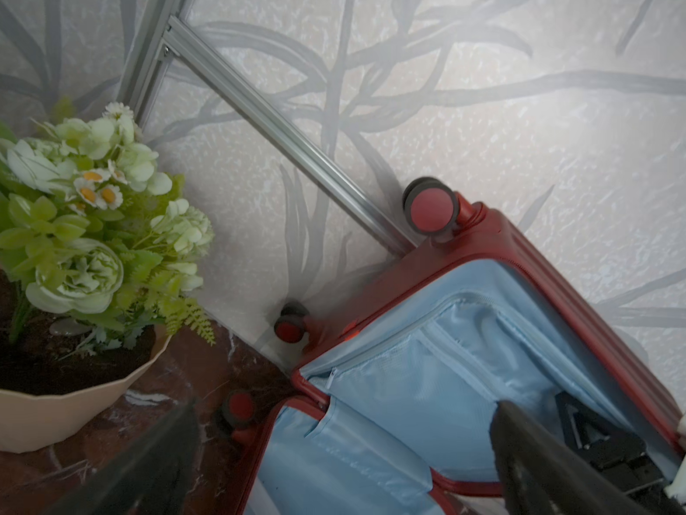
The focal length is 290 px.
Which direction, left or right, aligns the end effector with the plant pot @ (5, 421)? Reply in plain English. The answer is left.
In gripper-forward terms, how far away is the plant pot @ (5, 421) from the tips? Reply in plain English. 103 mm or so.
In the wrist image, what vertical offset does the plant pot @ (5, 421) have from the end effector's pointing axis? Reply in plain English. You need 151 mm down.
